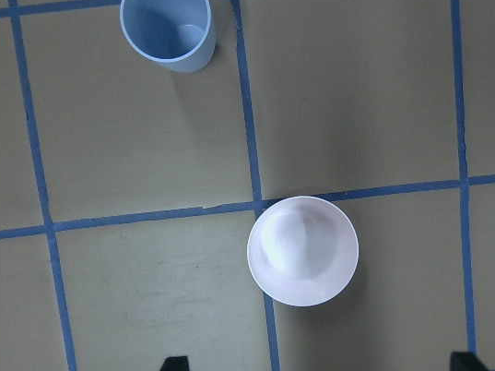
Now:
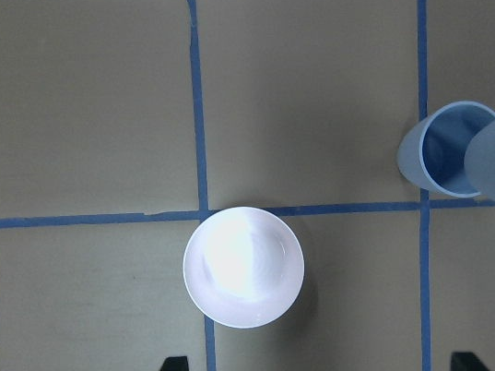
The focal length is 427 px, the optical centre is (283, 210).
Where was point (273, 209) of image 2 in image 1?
[323, 196]
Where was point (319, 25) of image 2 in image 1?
[357, 16]
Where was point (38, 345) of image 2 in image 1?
[113, 334]
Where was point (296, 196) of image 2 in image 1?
[343, 181]
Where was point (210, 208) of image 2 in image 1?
[263, 198]
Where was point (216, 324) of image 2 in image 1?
[276, 304]
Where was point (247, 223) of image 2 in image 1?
[302, 211]
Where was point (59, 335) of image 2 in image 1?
[132, 324]
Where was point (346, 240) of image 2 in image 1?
[391, 219]
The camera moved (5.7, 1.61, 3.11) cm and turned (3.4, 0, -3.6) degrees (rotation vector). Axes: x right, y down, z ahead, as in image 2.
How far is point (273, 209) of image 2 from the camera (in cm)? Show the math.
Same point in image 1: (323, 196)
Lens distortion: small
Corrected for the turn = (323, 196) rotated by (-3.4, 0, 3.6) degrees = (323, 224)
Parallax in x = 323 - 273 = 50 px
Pixels from centre = 323 - 283 = 40 px
Depth = (focal length * move right - pixels from centre * move ahead) / parallax = (427 * 5.7 - 40 * 3.11) / 50 = (2433.9 - 124.4) / 50 = 2309.5 / 50 = 46.2 cm
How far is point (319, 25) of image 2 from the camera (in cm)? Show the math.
Same point in image 1: (357, 16)
Lens distortion: small
Corrected for the turn = (357, 16) rotated by (-3.4, 0, 3.6) degrees = (366, 51)
Parallax in x = 366 - 319 = 47 px
Pixels from centre = 366 - 283 = 83 px
Depth = (focal length * move right - pixels from centre * move ahead) / parallax = (427 * 5.7 - 83 * 3.11) / 47 = (2433.9 - 258.13) / 47 = 2175.77 / 47 = 46.3 cm
